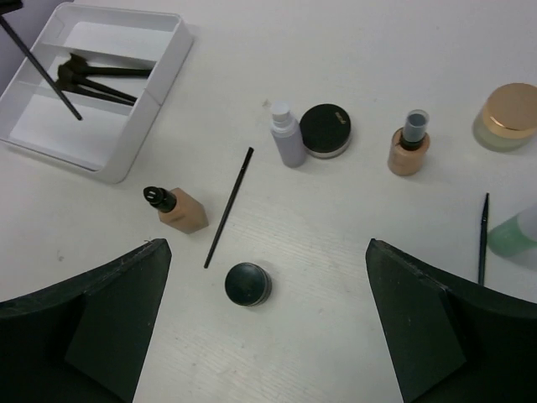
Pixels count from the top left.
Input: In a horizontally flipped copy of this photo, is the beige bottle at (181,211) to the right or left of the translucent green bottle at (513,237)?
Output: right
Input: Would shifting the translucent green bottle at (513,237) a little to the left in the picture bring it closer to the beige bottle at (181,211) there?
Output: yes
